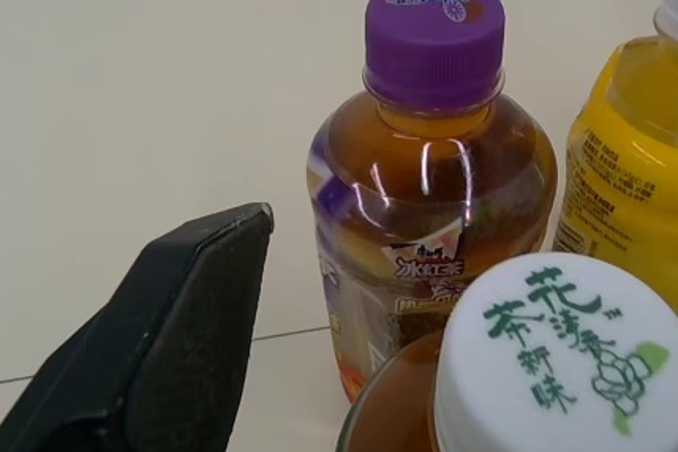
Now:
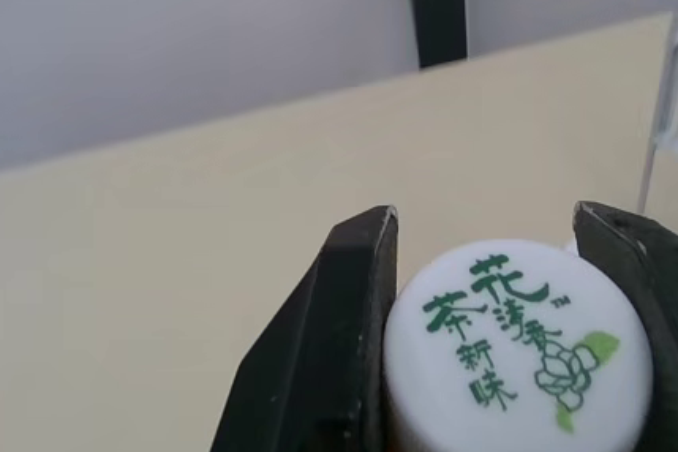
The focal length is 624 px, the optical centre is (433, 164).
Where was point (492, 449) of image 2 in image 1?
moved
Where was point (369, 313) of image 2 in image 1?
on the gripper
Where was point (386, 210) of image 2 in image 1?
on the gripper
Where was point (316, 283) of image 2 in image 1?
on the gripper
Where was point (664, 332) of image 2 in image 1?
on the gripper
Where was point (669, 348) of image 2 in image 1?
on the gripper
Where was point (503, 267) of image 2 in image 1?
on the gripper
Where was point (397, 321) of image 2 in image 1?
on the gripper
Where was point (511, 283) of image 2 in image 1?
on the gripper
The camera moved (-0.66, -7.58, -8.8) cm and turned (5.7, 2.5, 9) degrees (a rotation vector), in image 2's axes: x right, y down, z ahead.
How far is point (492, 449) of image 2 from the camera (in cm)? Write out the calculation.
In image 1: it moved, so can't triangulate
Depth ≈ 6.1 cm
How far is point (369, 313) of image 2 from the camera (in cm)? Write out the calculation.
In image 1: it moves with the camera, so can't triangulate
Depth ≈ 6.6 cm
